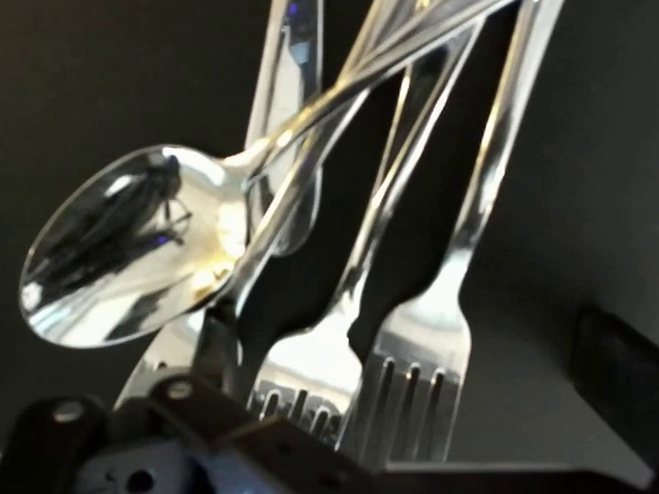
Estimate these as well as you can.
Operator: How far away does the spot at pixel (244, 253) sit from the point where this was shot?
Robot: About 15.3 centimetres.
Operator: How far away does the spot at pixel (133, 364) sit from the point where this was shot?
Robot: About 16.5 centimetres.
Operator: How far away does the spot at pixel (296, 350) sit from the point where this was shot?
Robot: About 16.2 centimetres.
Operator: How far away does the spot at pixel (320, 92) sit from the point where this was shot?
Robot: About 14.7 centimetres.
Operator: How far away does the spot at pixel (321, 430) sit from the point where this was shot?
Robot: About 16.8 centimetres.
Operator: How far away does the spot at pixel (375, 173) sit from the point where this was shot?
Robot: About 15.2 centimetres.
